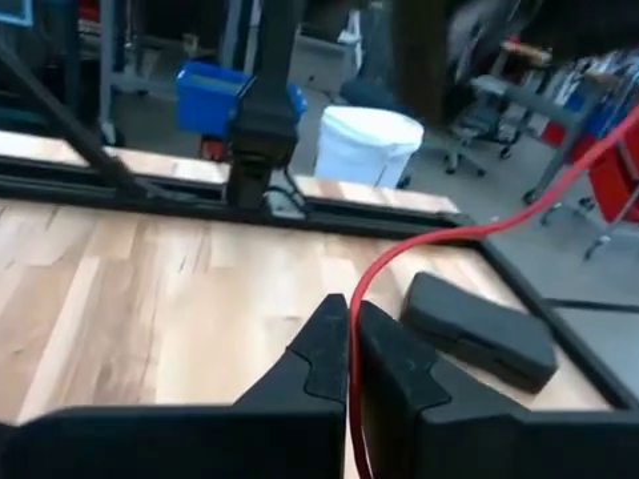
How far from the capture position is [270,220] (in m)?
0.57

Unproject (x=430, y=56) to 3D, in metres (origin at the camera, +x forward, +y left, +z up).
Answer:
(0.123, -0.032, 0.052)

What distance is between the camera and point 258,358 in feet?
1.25

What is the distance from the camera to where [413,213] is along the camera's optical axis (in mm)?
684

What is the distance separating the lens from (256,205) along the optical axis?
0.56m

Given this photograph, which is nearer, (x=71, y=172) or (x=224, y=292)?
(x=224, y=292)

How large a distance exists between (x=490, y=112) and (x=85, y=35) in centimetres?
293.0

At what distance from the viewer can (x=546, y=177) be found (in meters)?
3.18

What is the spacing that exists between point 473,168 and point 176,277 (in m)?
3.50

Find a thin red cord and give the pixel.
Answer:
(466, 232)

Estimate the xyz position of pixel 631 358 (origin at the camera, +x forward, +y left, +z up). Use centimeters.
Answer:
(187.5, -135.0, -51.6)

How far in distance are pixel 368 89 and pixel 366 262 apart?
7.286ft

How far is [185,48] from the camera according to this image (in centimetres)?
280.9

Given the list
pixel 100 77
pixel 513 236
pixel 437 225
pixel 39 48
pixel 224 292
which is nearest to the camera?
pixel 224 292

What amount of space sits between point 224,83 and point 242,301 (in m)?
1.63

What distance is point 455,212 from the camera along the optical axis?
754 mm

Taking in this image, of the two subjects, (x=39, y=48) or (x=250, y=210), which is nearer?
(x=250, y=210)

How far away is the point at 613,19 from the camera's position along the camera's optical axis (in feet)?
0.47
